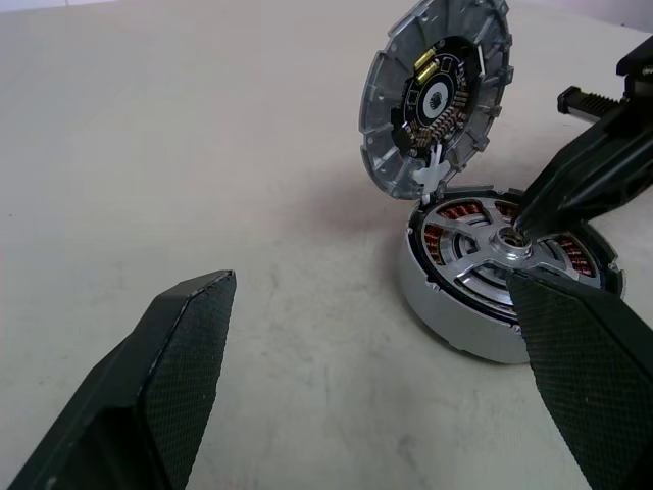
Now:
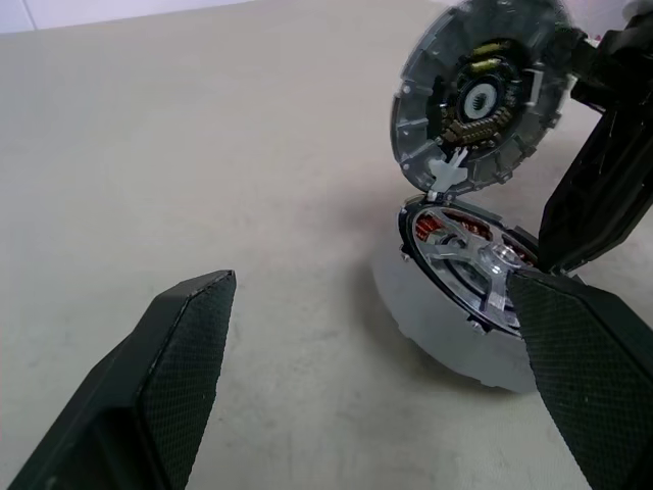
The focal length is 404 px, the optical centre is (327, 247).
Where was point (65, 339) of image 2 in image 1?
[88, 291]
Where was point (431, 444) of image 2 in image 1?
[423, 396]
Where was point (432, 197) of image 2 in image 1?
moved
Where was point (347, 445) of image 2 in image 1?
[345, 394]
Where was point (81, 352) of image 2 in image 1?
[102, 303]
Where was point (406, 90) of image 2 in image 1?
moved
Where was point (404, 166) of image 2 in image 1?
moved
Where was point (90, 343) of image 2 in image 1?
[111, 295]
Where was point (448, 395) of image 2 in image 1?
[442, 353]
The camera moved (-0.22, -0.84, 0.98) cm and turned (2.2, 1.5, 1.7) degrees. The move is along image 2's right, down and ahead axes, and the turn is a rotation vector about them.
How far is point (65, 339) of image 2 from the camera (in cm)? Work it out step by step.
Match in image 1: (88, 291)
Lens distortion: small
Without the rotation = (88, 291) rotated by (-2.2, -1.5, -1.7) degrees = (74, 315)
Shift in y = 315 - 339 = -24 px
Pixels from centre = 315 - 247 = 68 px
Depth = (focal length * move down - pixels from centre * move ahead) / shift = (404 * (-0.84) - 68 * 0.98) / (-24) = (-339.36 - 66.64) / (-24) = -406 / (-24) = 16.9 cm
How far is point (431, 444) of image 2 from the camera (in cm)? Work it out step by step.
Match in image 1: (423, 396)
Lens distortion: small
Without the rotation = (423, 396) rotated by (-2.2, -1.5, -1.7) degrees = (418, 410)
Shift in y = 410 - 444 = -34 px
Pixels from centre = 410 - 247 = 163 px
Depth = (focal length * move down - pixels from centre * move ahead) / shift = (404 * (-0.84) - 163 * 0.98) / (-34) = (-339.36 - 159.74) / (-34) = -499.1 / (-34) = 14.7 cm
